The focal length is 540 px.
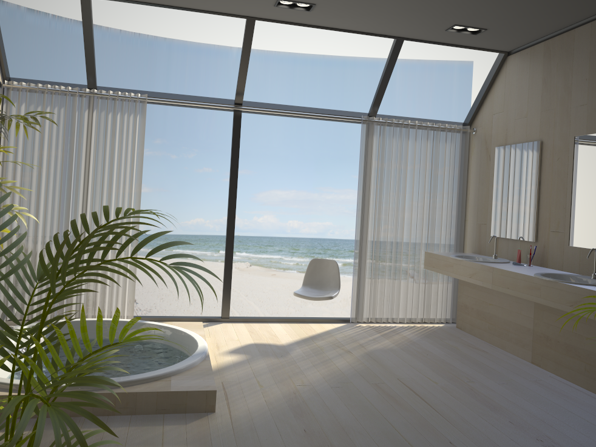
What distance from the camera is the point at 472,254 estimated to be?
5.44 meters

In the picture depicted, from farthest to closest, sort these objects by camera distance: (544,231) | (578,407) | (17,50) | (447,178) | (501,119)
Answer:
(17,50) → (447,178) → (501,119) → (544,231) → (578,407)

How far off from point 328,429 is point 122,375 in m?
1.43

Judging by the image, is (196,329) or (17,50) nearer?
(196,329)

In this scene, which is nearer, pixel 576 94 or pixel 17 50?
pixel 576 94

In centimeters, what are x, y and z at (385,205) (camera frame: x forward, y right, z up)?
(546, 89, 18)

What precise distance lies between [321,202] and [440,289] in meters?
10.2

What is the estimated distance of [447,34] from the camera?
15.2 feet

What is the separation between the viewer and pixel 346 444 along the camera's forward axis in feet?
9.09

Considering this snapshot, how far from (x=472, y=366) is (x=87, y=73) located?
13.4ft

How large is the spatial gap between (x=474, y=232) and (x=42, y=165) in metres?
4.20

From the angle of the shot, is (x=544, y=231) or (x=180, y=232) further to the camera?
(x=180, y=232)

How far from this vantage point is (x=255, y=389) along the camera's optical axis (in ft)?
11.4

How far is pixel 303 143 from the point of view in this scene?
15582 millimetres

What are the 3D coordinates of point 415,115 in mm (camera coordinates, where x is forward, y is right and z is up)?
(15459, 3417, 3142)

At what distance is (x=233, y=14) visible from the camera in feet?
14.6

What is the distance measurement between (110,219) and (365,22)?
9.26 feet

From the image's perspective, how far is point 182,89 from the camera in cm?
1494

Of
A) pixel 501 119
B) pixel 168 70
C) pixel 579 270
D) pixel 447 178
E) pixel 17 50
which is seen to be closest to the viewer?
pixel 579 270

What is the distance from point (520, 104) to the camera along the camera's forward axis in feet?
16.0

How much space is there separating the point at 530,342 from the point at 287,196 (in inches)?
454

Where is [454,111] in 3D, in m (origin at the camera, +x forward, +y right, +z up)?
(15.33, 4.51, 3.22)

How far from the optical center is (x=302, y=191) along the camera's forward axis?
15.6 metres
